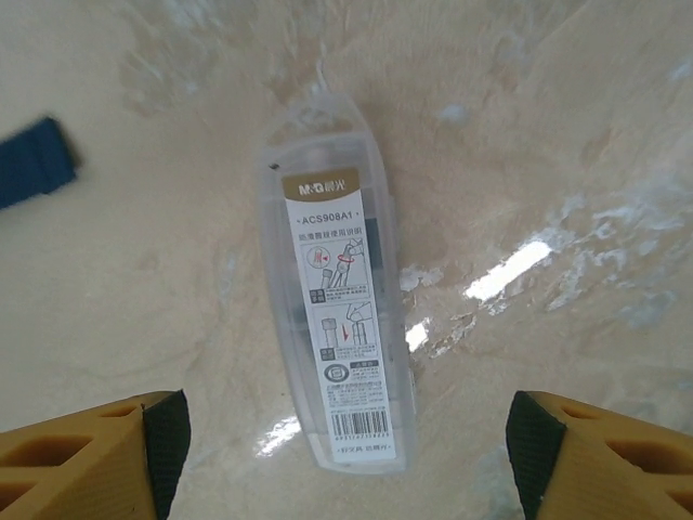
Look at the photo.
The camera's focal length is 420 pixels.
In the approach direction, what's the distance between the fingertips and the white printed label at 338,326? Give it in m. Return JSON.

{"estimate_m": 0.054}

